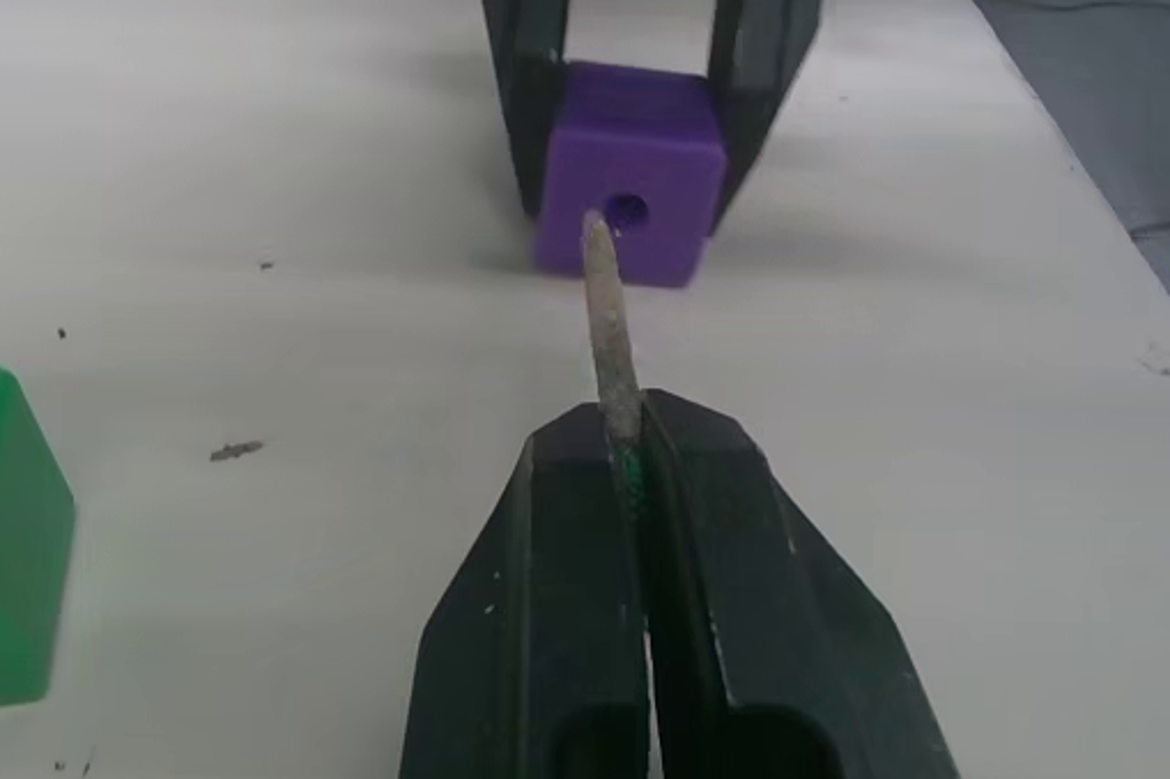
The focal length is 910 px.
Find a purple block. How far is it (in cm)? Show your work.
Pixel: (637, 152)
Edge pixels: (548, 163), (719, 187)
Span in the image = sqrt((719 - 548)^2 + (187 - 163)^2) = 173 px
Real span ≈ 2.9 cm
Depth = focal length * real span / span in the image = 910 * 2.9 / 173 = 15.3 cm
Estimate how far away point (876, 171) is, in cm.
20.0
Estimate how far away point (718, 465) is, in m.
0.08
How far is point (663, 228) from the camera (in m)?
0.16
